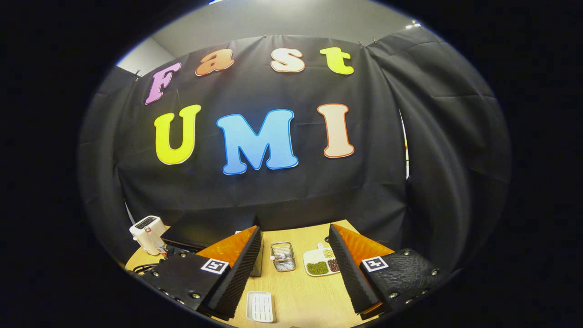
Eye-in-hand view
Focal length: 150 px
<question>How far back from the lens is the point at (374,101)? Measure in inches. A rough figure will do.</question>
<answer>25</answer>
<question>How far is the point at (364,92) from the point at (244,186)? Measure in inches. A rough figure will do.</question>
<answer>33</answer>
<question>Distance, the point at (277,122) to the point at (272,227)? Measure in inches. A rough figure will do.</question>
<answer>22</answer>
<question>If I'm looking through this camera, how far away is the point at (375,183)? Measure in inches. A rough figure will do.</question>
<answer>27</answer>
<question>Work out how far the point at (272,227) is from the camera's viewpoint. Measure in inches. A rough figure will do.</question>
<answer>25</answer>
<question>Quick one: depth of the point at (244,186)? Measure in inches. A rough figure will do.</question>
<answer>24</answer>
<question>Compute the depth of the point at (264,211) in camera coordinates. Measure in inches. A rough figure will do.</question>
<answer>25</answer>
